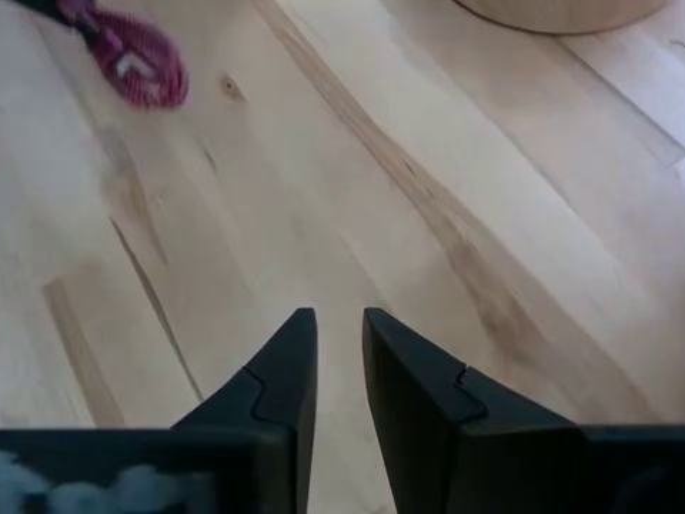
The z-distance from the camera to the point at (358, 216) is 8.2 inches.
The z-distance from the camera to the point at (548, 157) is 8.4 inches.
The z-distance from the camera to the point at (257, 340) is 7.6 inches.
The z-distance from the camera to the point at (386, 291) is 7.8 inches.
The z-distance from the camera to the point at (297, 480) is 2.7 inches.
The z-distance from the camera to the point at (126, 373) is 7.5 inches.
